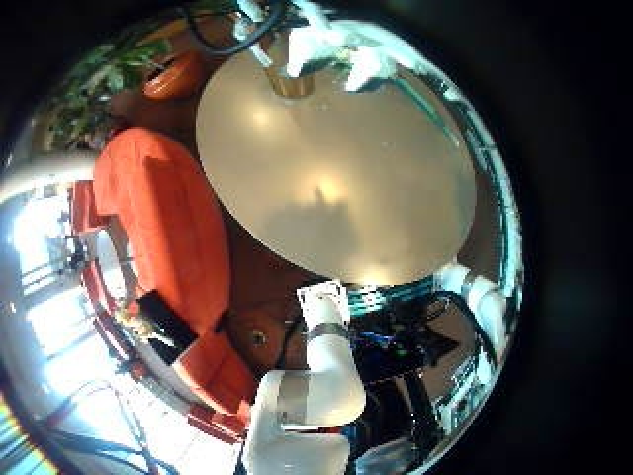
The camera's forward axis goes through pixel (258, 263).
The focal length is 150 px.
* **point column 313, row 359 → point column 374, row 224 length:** 296 mm.
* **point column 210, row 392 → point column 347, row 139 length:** 1751 mm.
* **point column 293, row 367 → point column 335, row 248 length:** 1640 mm.
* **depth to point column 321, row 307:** 351 mm.
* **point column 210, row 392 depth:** 1018 mm.
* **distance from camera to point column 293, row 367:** 1407 mm.
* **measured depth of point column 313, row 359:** 227 mm.
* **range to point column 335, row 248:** 300 mm.
